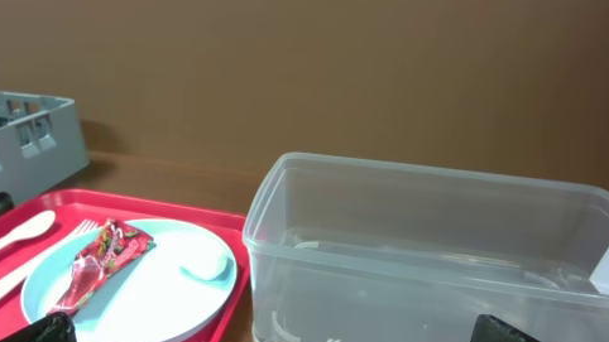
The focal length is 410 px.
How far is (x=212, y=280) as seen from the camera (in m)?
0.38

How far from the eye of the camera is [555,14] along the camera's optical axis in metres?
0.51

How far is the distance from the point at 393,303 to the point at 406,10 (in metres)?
0.39

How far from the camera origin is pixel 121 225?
1.386 feet

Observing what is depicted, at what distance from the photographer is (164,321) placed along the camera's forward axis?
33.0 cm

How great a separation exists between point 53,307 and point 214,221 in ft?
0.63

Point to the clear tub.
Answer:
[441, 274]

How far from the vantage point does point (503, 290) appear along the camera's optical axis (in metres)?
0.26

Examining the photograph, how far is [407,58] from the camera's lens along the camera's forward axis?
55.2 cm

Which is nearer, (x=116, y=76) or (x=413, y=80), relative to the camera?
(x=413, y=80)

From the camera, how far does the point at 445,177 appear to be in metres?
0.42

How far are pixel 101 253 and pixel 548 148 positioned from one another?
1.852 feet

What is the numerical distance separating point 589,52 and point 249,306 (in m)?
0.50

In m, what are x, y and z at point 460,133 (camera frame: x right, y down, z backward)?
(0.211, -0.052, -0.579)

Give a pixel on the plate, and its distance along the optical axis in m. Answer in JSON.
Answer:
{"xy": [169, 290], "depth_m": 0.365}

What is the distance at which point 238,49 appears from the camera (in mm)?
578

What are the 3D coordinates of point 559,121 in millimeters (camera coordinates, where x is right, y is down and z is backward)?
(327, -63, -555)

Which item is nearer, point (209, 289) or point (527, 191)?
point (209, 289)

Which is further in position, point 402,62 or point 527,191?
point 402,62
